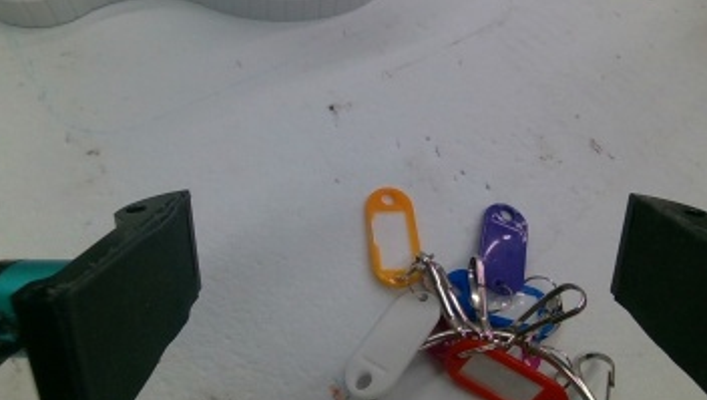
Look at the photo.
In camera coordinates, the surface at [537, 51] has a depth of 26.8 cm.
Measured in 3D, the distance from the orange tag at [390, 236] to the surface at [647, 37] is 24.4 cm.
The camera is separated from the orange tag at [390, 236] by 19.5 cm.
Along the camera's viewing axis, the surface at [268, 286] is 18.0 cm out.
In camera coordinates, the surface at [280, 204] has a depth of 19.8 cm.
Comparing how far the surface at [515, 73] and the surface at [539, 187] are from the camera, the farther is the surface at [515, 73].
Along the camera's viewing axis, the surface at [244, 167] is 20.5 cm out.
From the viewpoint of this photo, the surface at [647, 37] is 28.9 cm away.
